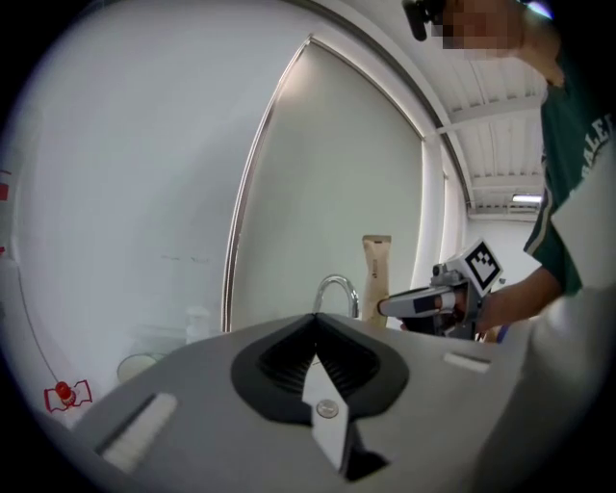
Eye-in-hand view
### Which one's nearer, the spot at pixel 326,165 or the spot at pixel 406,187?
the spot at pixel 326,165

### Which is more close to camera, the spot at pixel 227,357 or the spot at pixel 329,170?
the spot at pixel 227,357

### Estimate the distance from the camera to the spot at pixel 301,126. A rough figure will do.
56 cm

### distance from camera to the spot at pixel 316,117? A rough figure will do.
59 cm

